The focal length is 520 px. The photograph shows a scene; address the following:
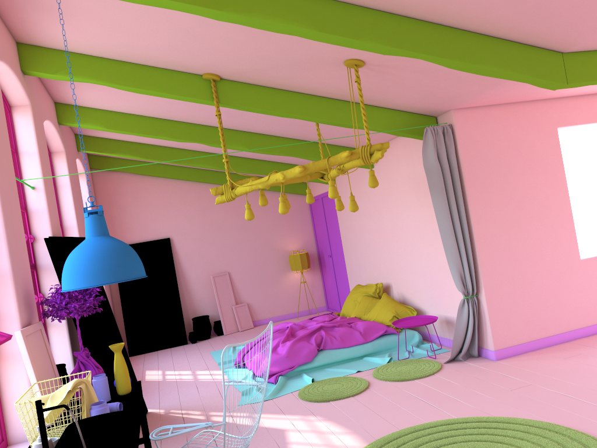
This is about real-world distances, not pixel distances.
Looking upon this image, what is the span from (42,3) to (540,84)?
4180 millimetres

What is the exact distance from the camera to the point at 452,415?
180 inches

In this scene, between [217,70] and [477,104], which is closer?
[217,70]

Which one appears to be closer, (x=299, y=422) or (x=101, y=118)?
(x=299, y=422)

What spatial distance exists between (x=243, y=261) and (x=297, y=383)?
5.20 m

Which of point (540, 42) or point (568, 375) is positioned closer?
point (540, 42)

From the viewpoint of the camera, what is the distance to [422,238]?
23.3 feet

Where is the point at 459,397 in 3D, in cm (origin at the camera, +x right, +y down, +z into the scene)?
(154, 161, 497)

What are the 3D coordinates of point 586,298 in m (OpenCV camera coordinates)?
(3.51, 0.84, 6.32)

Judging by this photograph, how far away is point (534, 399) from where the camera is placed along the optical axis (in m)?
4.60

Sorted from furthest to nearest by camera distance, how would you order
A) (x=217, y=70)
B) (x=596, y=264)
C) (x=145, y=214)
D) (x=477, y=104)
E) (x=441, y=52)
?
(x=145, y=214), (x=596, y=264), (x=477, y=104), (x=217, y=70), (x=441, y=52)

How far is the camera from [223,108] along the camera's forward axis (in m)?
6.64

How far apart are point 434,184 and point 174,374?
4865 mm

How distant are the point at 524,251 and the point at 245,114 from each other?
3888 mm

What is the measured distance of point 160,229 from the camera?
35.6 ft

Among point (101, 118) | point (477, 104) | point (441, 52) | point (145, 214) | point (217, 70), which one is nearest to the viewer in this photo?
point (441, 52)

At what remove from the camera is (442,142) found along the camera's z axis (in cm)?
596

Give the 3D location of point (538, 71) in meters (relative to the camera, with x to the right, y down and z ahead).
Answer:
(1.97, -1.30, 4.25)

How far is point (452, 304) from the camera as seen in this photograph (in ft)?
21.8

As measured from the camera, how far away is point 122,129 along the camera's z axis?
7.21 m

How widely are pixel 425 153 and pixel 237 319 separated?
6.30 m

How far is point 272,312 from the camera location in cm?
1139

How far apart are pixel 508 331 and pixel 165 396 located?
14.3 feet
